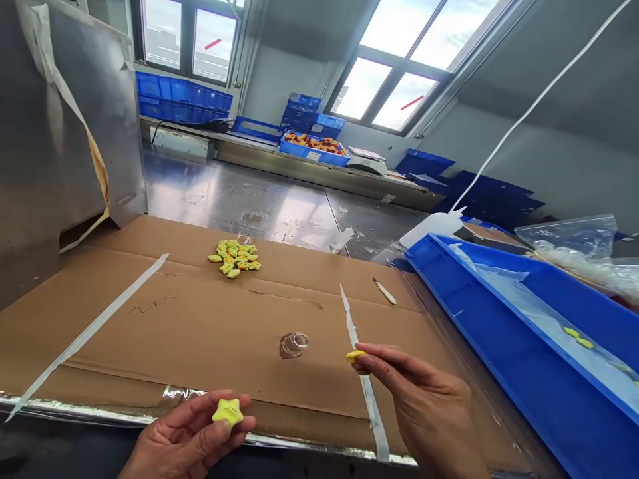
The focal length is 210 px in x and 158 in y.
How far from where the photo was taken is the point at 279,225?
629 millimetres

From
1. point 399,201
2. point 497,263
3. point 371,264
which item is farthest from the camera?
point 399,201

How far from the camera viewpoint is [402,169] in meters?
3.588

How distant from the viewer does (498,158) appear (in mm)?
3265

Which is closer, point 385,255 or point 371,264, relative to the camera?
point 371,264

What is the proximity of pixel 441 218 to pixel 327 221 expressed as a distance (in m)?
0.340

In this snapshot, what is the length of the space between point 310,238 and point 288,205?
0.796 ft

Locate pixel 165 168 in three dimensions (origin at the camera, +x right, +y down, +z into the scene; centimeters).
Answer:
(-89.1, -56.4, 103.4)

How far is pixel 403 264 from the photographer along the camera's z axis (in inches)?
27.32

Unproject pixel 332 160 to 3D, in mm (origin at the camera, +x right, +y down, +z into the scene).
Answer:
(57, -548, 1144)

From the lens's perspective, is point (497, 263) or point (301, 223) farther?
point (497, 263)

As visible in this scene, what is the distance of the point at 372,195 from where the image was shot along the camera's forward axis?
1503mm

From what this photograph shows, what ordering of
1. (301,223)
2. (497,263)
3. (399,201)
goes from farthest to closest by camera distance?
(399,201) → (497,263) → (301,223)

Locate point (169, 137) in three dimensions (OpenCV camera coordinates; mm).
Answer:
(-766, -716, 920)

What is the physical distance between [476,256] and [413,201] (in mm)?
922

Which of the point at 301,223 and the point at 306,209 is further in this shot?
the point at 306,209

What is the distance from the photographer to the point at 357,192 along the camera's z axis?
4.872ft

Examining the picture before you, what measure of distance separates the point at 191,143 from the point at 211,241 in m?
0.947

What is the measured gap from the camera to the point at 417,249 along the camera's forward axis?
2.323 feet

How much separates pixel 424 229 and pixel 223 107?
142.4 centimetres

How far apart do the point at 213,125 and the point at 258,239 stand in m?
1.134

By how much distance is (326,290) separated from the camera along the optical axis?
45.1 centimetres

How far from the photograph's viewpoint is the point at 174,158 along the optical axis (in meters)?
1.005
